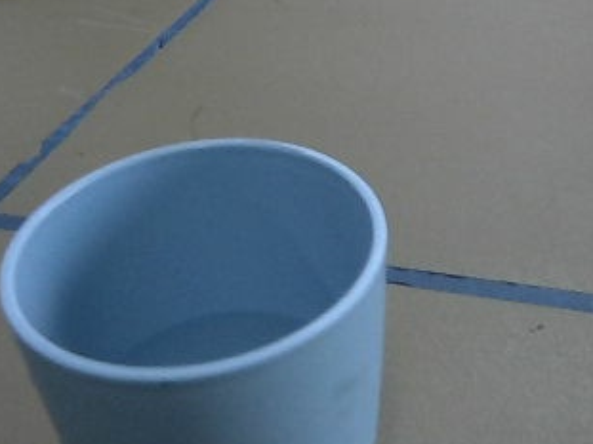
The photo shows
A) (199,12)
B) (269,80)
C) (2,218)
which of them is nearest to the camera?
(2,218)

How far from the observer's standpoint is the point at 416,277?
1.082 ft

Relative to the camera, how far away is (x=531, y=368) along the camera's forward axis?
28.7 centimetres

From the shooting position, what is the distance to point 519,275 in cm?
32.6

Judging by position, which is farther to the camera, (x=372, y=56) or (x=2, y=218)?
(x=372, y=56)

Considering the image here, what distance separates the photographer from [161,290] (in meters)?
0.229

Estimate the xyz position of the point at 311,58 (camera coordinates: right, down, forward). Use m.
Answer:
(0.009, -0.092, 0.490)

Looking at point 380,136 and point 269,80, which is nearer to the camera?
point 380,136

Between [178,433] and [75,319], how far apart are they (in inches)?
2.14

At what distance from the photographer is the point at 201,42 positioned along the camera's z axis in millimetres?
519

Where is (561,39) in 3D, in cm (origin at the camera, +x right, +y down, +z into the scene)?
(14.8, -10.2, 48.5)

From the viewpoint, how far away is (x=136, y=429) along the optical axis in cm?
16.7

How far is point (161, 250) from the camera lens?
225 millimetres

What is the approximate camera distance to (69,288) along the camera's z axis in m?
0.205

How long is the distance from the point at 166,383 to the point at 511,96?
321mm

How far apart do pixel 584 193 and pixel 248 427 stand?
0.240 metres

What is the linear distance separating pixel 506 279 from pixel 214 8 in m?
0.313

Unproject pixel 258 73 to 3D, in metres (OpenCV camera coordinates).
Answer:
(-0.021, -0.081, 0.480)

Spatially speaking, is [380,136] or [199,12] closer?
[380,136]

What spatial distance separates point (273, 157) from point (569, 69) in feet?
0.957

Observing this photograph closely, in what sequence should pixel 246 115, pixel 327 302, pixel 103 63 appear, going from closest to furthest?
pixel 327 302 < pixel 246 115 < pixel 103 63

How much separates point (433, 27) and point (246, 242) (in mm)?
321

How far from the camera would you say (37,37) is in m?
0.546
